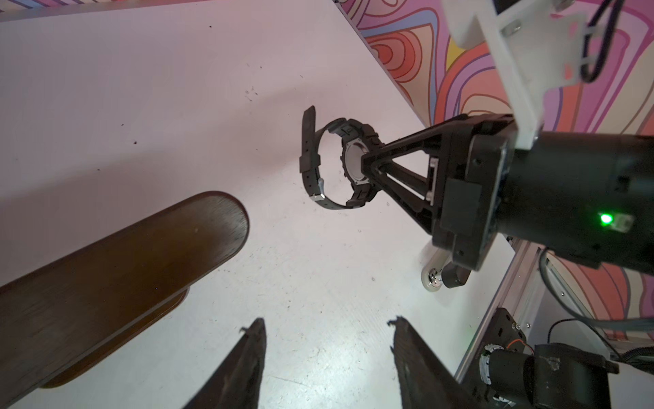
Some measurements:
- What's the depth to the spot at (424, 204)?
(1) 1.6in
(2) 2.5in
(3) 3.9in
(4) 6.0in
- 4
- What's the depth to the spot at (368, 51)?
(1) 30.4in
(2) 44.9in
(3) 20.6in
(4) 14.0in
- 3
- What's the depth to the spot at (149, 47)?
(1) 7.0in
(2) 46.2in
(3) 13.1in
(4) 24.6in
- 3
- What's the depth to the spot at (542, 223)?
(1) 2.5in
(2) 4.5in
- 2
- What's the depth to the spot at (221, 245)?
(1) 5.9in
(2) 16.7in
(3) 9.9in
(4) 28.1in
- 1
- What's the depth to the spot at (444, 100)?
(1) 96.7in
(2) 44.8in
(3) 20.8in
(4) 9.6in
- 3
